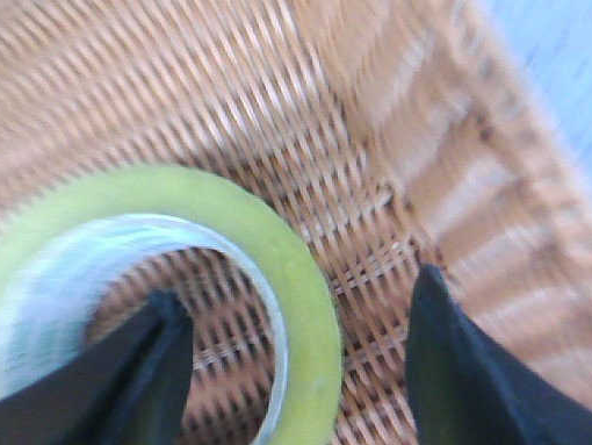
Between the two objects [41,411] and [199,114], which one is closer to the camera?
[41,411]

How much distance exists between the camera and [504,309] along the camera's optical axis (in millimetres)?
184

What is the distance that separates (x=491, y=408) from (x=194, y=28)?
195 millimetres

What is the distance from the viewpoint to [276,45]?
227mm

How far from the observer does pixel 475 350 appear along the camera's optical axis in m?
0.09

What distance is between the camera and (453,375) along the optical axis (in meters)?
0.10

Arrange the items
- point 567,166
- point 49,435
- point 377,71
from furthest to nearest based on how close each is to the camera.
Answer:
point 377,71 > point 567,166 > point 49,435

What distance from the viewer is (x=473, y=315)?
0.20 meters

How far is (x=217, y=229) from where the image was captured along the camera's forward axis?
0.541ft

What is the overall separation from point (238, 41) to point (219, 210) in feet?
0.31

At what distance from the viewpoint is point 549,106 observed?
0.743 ft

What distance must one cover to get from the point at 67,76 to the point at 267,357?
13.8 cm

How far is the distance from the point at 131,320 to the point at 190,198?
0.07 meters

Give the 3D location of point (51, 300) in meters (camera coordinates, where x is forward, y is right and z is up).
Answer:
(0.179, -0.075, -0.024)

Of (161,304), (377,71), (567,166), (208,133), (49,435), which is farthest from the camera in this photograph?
(208,133)

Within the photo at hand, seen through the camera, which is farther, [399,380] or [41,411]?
[399,380]

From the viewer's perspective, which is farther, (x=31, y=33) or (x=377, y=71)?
(x=31, y=33)

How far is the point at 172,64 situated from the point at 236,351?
116 mm

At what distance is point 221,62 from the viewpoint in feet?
0.75

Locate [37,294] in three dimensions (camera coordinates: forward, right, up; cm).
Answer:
(17.2, -7.6, -2.1)

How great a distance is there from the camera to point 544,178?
157 millimetres

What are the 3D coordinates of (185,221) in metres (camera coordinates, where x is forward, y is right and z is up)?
(0.167, -0.032, 0.000)

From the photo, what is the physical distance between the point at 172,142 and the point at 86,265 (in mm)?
64
